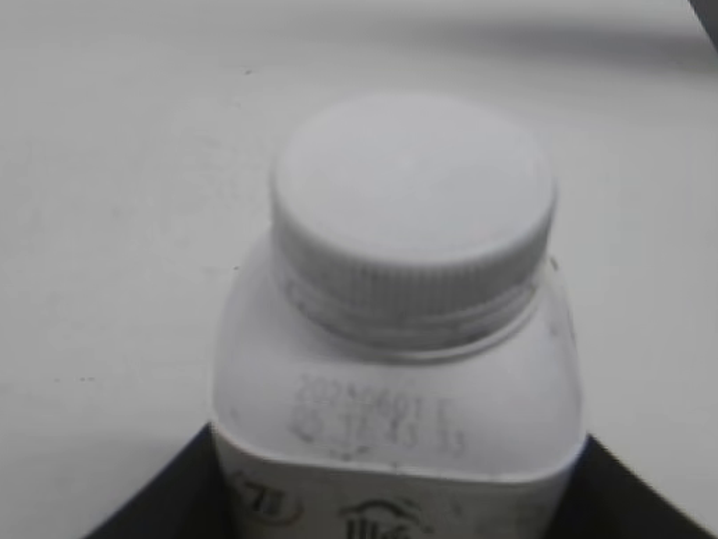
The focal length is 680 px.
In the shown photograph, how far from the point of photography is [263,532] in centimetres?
9.7

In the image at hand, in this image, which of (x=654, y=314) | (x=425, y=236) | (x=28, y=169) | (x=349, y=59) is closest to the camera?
(x=425, y=236)

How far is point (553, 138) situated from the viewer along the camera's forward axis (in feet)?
0.978

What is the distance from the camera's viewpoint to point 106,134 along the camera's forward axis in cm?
29.1

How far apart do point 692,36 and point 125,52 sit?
0.298 meters

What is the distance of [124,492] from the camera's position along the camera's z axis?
17.9 cm

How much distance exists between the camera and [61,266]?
236 millimetres

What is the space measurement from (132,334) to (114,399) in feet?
0.078

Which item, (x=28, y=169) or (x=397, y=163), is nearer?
(x=397, y=163)

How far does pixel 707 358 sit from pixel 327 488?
16.8 cm

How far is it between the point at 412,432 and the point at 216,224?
7.10 inches

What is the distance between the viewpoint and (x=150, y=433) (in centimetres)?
19.1

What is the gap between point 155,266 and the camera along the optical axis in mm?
237

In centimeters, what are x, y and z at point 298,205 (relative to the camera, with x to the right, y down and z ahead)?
(-0.7, -0.8, 8.3)

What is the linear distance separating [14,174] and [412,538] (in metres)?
0.238

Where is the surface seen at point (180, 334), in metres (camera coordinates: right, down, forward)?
(-0.056, 0.020, 0.216)

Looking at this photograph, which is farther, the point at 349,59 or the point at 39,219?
the point at 349,59

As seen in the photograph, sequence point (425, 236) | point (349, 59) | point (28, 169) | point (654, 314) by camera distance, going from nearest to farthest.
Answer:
point (425, 236), point (654, 314), point (28, 169), point (349, 59)

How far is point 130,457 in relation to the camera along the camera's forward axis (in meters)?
0.186

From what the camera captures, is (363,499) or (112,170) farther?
(112,170)

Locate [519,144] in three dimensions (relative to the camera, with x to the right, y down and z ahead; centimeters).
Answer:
(2.2, -1.7, 9.1)

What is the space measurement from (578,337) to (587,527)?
133 millimetres

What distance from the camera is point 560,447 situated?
0.102 meters
